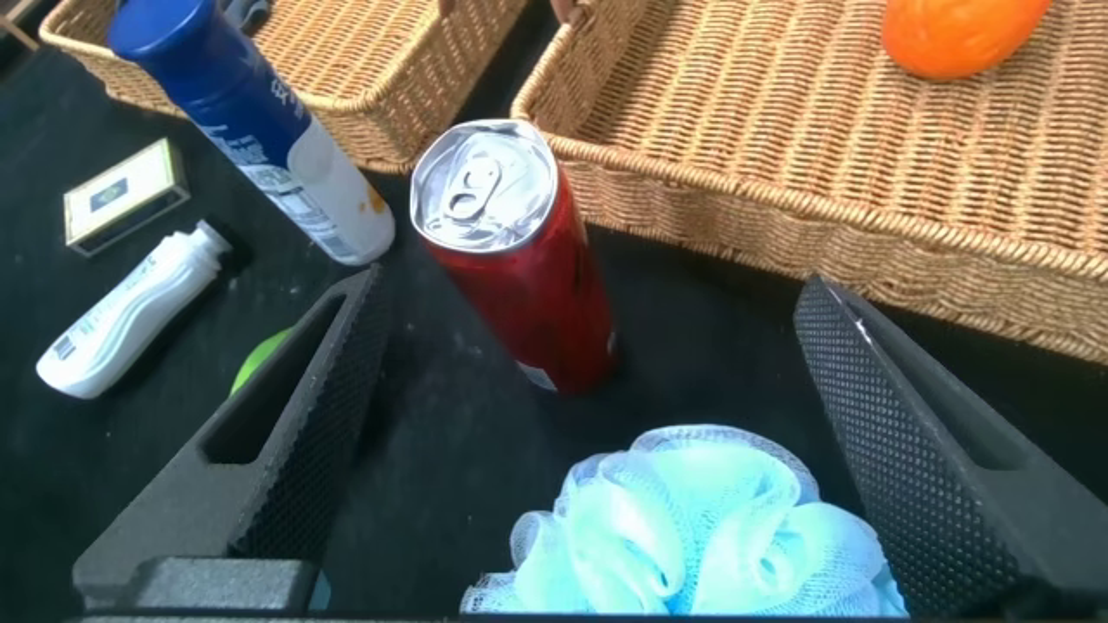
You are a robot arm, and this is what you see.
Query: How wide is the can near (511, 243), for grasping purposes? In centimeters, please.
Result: 4.9
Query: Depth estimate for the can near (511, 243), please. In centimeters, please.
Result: 17.8
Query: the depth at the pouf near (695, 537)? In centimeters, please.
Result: 16.8
